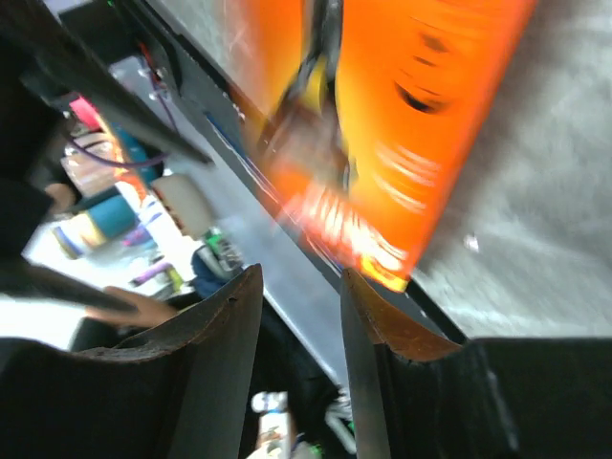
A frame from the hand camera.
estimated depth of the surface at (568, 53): 4.1in
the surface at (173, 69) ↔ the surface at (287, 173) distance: 9.4in
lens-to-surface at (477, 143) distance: 5.7in
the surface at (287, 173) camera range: 9.1in
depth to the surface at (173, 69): 15.1in
